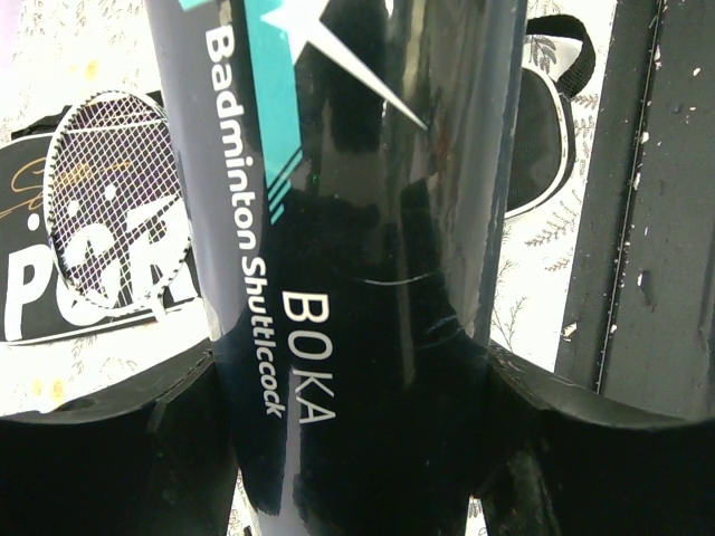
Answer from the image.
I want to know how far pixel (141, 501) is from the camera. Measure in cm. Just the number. 5.2
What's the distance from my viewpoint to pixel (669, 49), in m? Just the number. 0.252
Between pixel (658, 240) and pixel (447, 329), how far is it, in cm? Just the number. 23.2
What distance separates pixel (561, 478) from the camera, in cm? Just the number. 4.7
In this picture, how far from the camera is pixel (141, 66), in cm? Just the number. 45.3
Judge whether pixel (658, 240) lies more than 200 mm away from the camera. Yes.
